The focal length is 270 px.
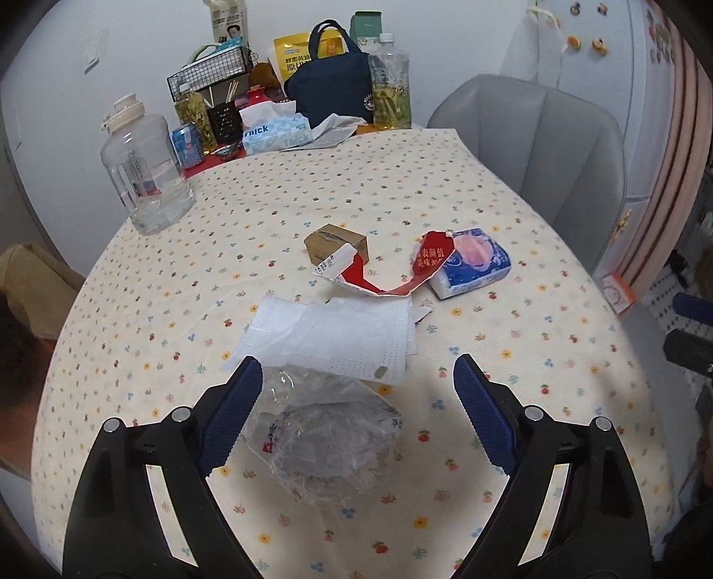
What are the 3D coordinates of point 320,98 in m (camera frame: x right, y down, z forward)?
(-0.080, -0.426, 0.516)

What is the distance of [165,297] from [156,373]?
0.303ft

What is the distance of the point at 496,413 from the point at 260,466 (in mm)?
137

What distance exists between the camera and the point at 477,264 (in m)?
0.201

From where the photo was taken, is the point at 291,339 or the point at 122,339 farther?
the point at 122,339

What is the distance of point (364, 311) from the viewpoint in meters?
0.162

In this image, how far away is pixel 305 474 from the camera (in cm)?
11.3

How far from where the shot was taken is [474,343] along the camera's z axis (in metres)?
0.176

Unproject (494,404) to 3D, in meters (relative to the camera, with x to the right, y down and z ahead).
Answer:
(0.044, 0.038, 0.073)

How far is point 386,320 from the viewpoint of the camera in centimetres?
15.3

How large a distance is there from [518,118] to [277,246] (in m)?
0.584

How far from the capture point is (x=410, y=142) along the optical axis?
452mm

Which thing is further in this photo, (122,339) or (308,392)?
(122,339)

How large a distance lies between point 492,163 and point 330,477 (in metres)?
0.653

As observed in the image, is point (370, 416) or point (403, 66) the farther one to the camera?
point (403, 66)

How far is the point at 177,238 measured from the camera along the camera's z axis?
31.6 centimetres

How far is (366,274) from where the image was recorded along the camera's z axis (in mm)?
231

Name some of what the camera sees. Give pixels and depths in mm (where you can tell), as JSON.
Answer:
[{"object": "clear water jug", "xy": [146, 174]}, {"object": "torn red-and-white wrapper", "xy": [434, 256], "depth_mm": 183}, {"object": "navy bag", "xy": [329, 85], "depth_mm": 496}, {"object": "tissue box", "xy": [276, 132], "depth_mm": 459}, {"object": "blue tissue pack", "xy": [472, 263], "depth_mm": 202}, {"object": "crumpled clear plastic bag", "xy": [329, 437]}]
